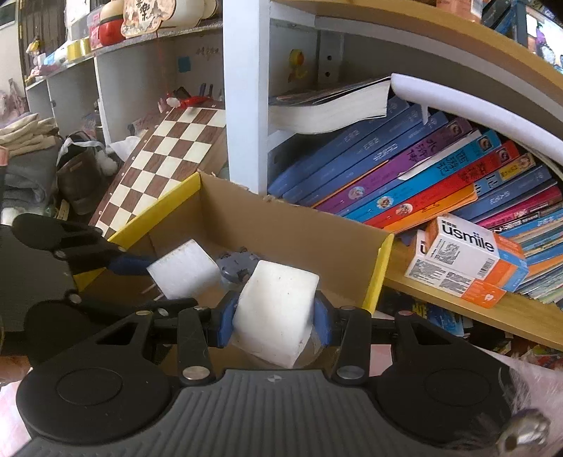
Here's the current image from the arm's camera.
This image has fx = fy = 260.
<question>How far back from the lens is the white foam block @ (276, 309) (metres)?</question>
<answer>about 0.124 metres</answer>
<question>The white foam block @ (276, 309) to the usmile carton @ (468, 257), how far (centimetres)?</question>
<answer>about 24.0 centimetres</answer>
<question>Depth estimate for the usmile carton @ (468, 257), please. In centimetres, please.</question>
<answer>about 23.1 centimetres</answer>
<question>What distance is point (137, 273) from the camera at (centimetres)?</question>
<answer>about 19.7 centimetres</answer>
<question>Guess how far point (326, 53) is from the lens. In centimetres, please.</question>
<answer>about 38.2 centimetres</answer>
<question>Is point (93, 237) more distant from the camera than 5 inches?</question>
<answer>yes</answer>
